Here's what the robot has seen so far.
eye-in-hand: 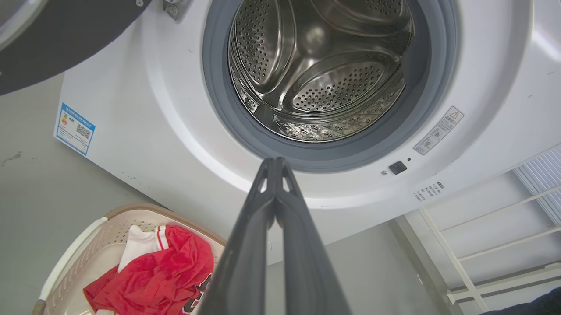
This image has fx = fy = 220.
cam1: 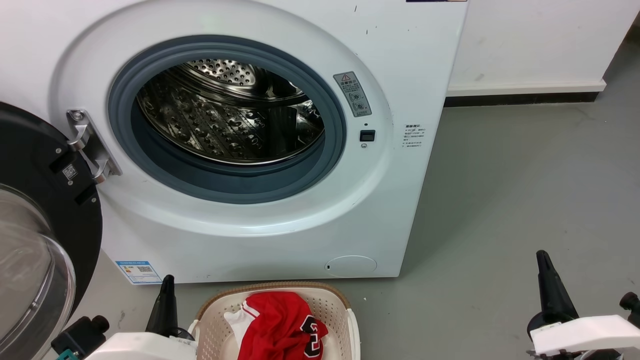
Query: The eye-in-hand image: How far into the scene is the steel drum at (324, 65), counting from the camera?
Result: 66.2 centimetres.
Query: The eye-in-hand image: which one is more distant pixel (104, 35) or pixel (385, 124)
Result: Pixel (385, 124).
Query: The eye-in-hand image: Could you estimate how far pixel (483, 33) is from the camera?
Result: 23.8 centimetres.
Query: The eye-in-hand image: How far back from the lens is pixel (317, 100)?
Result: 73.4 centimetres.
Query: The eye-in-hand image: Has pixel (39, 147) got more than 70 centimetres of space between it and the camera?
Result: Nope.
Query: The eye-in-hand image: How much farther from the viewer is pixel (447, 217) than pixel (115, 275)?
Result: 119.2 centimetres.
